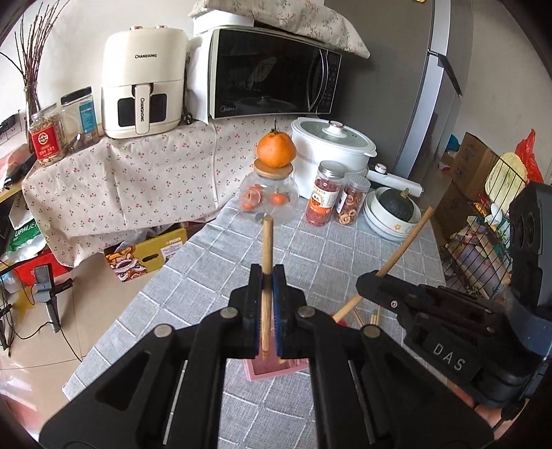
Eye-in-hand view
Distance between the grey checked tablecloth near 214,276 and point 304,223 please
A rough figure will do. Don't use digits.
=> Twenty-four centimetres
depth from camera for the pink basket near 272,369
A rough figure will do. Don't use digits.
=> Eighteen centimetres
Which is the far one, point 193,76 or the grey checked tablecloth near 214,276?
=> Point 193,76
